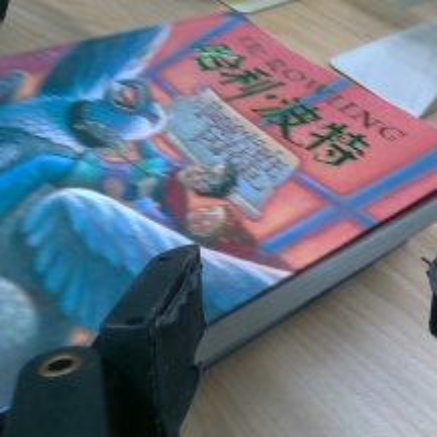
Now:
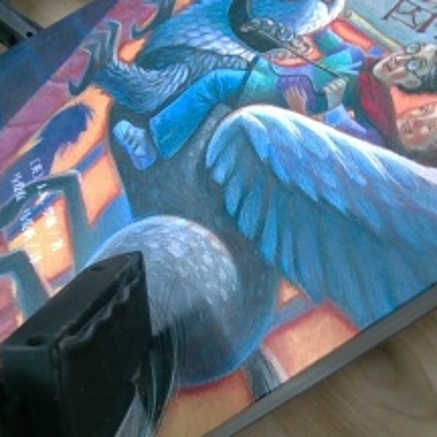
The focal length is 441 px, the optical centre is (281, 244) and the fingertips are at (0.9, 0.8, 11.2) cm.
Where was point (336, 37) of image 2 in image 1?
[153, 146]
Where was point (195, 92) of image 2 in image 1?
[22, 169]
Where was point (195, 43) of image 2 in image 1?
[30, 129]
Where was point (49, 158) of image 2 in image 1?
out of view
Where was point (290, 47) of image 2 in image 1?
[116, 148]
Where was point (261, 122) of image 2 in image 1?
[81, 202]
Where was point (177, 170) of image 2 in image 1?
out of view
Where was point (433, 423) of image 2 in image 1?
out of view
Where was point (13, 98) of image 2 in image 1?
out of view
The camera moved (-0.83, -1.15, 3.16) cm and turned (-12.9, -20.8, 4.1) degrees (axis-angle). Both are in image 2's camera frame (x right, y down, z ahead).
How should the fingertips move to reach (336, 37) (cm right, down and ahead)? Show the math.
Same point in image 1: (153, 146)
Lens distortion: small
With the camera's turn undone = (153, 146) rotated by (12.9, 20.8, -4.1) degrees = (303, 44)
Shift in x = 303 - 336 = -33 px
Pixels from centre = 303 - 281 = 22 px
Depth = (focal length * move right - pixels from centre * move ahead) / shift = (441 * (-0.83) - 22 * 3.16) / (-33) = (-366.03 - 69.52) / (-33) = -435.55 / (-33) = 13.2 cm
Right of the camera = (x - centre x) * depth / focal length = (336 - 281) * 13.2 / 441 = 1.6 cm
Down from the camera = (y - centre y) * depth / focal length = (37 - 244) * 13.2 / 441 = -6.2 cm
From the fingertips = (right, down, depth) - fingertips = (1.6, -6.2, 13.2) - (0.9, 0.8, 11.2) = (0.7, -7.0, 2.0) cm
Between the fingers? no
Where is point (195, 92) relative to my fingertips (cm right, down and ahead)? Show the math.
Same point in image 1: (22, 169)
Lens distortion: small
With the camera's turn undone = (22, 169) rotated by (12.9, 20.8, -4.1) degrees = (191, 90)
Shift in x = 191 - 195 = -4 px, too small to triangulate
Estimated depth ~ 13.3 cm
Right of the camera = (x - centre x) * depth / focal length = (195 - 281) * 13.3 / 441 = -2.6 cm
Down from the camera = (y - centre y) * depth / focal length = (92 - 244) * 13.3 / 441 = -4.6 cm
From the fingertips = (right, down, depth) - fingertips = (-2.6, -4.6, 13.3) - (0.9, 0.8, 11.2) = (-3.5, -5.4, 2.1) cm
Between the fingers? no
